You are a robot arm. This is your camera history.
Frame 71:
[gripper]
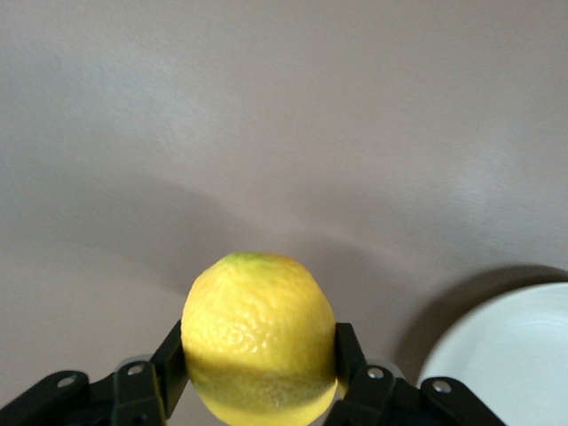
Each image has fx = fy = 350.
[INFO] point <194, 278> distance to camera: 26.1 cm
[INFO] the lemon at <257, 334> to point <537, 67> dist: 25.5 cm
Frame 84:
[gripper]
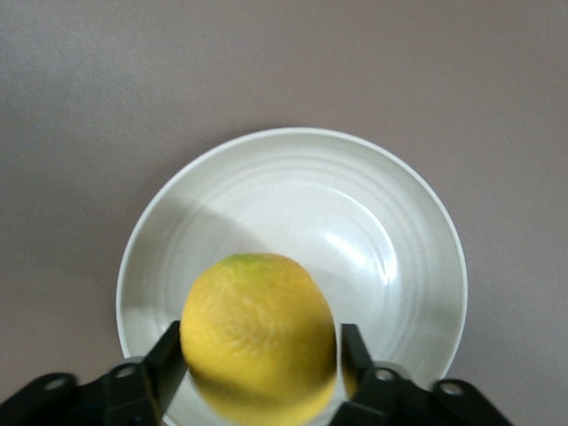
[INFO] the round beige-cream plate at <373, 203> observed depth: 20.4 cm
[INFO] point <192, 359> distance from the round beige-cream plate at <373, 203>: 13.1 cm
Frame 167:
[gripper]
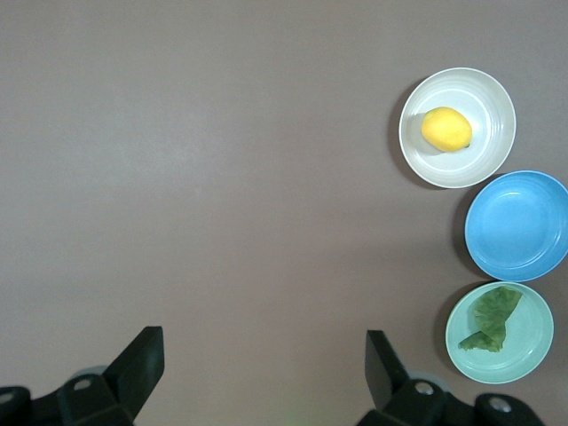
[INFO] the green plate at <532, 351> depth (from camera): 64.4 cm
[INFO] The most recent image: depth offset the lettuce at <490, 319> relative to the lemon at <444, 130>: 9.5 cm
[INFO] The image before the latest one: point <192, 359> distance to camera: 12.8 cm
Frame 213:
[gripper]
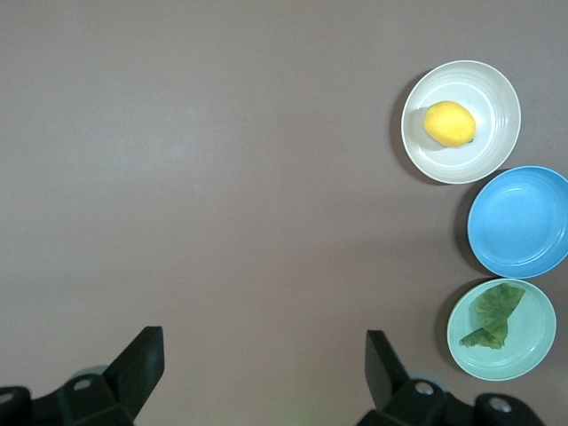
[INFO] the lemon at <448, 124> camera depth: 52.2 cm
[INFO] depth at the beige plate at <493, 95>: 56.5 cm
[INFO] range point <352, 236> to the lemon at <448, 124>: 23.6 cm
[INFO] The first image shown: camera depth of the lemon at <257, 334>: 11.8 cm
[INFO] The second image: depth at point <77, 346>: 20.6 cm
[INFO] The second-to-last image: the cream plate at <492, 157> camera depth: 58.5 cm
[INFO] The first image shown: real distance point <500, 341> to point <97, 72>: 34.9 cm
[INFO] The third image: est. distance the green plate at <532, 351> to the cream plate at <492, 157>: 37.8 cm
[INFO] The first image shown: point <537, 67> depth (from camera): 23.1 cm
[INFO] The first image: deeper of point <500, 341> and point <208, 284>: Point <500, 341>
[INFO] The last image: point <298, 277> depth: 62.0 cm
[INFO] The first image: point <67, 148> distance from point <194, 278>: 13.1 cm
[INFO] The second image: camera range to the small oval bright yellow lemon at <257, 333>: 12.0 cm
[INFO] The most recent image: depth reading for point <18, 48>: 55.5 cm
